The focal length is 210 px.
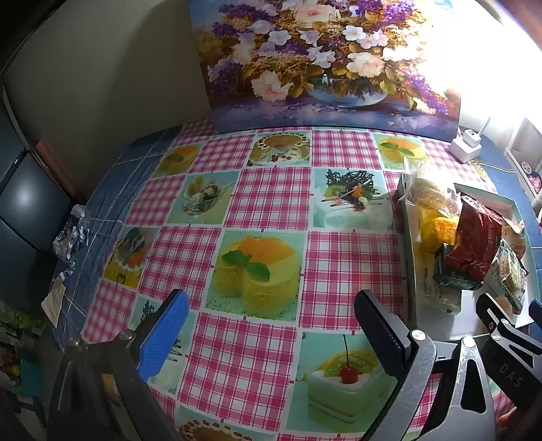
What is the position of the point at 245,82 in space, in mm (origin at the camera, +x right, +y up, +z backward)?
(-54, 323, -363)

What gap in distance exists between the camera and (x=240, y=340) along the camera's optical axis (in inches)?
8.40

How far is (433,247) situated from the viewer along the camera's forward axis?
0.616 ft

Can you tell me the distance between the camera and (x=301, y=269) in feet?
0.806

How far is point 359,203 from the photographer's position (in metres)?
0.280

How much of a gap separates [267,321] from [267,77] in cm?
44.3

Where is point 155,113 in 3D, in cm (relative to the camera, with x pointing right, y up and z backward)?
(-38.7, 40.3, -54.0)

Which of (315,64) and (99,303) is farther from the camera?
(315,64)

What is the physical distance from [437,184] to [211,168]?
1.276 ft

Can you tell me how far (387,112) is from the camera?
335mm

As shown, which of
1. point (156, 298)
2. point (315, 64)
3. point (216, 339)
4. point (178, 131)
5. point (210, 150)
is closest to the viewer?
point (216, 339)

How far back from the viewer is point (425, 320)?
17.6 centimetres

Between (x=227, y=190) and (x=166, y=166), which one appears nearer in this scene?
(x=227, y=190)

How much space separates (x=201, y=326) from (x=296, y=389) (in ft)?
0.445

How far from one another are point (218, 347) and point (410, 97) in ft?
1.814

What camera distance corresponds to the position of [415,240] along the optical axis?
20.4 centimetres

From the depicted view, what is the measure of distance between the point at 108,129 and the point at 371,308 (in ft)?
3.308

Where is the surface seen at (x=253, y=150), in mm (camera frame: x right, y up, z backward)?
(-32, 163, -391)

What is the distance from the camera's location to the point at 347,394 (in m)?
0.157

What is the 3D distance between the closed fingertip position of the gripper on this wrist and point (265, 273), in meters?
0.123

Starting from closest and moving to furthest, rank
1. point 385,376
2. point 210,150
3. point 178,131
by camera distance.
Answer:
1. point 385,376
2. point 210,150
3. point 178,131

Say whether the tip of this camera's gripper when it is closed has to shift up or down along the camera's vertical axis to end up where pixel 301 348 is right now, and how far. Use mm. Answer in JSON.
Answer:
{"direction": "down", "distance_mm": 89}

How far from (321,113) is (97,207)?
2.079 ft

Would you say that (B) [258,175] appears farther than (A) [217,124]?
No

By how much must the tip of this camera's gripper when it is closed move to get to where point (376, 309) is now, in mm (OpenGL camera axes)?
(50, -2, 46)

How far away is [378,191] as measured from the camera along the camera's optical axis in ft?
0.934

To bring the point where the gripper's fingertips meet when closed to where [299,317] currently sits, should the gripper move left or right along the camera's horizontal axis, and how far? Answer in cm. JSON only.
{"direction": "right", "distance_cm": 3.3}
